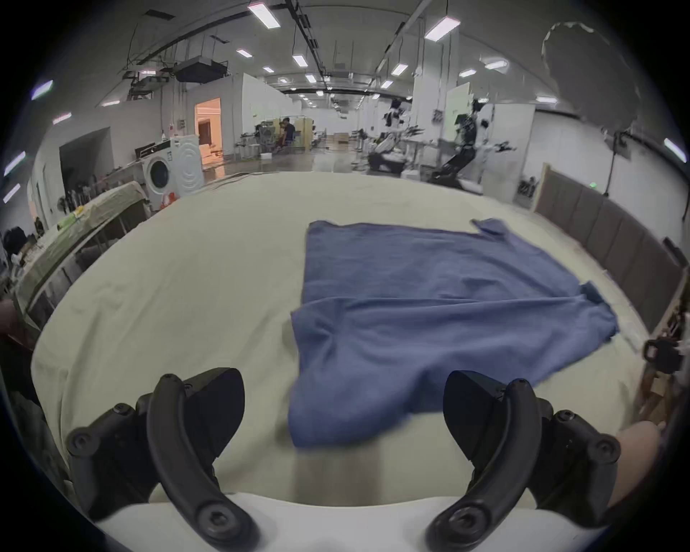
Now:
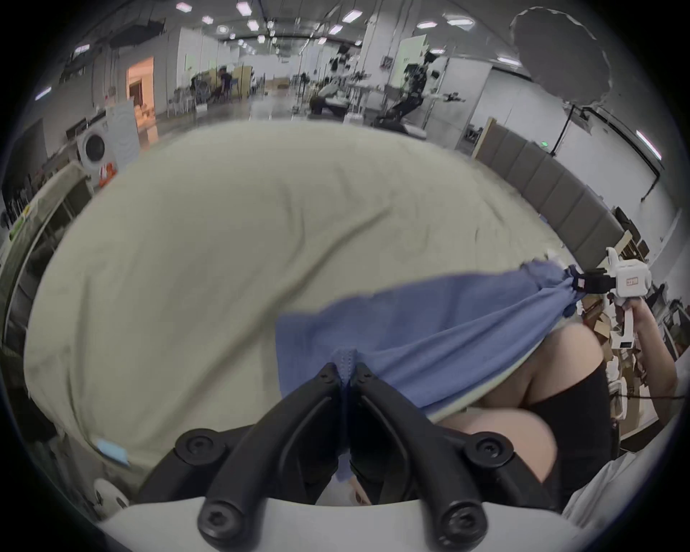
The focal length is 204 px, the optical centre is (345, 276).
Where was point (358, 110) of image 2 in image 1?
[414, 166]
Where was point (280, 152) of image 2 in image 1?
[328, 209]
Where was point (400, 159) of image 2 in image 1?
[465, 219]
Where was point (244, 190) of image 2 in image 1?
[275, 253]
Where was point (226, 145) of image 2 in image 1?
[273, 196]
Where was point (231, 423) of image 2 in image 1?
out of view
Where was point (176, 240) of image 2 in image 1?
[182, 307]
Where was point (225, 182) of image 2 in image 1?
[257, 240]
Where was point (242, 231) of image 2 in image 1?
[256, 315]
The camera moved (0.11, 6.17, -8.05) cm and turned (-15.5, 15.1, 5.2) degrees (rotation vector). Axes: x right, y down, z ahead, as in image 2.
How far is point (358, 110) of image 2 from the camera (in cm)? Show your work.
Match in image 1: (414, 166)
Lens distortion: too large to triangulate
Estimated depth: about 313.0 cm
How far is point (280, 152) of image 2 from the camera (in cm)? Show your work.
Match in image 1: (328, 209)
Lens distortion: too large to triangulate
Estimated depth: about 45.2 cm
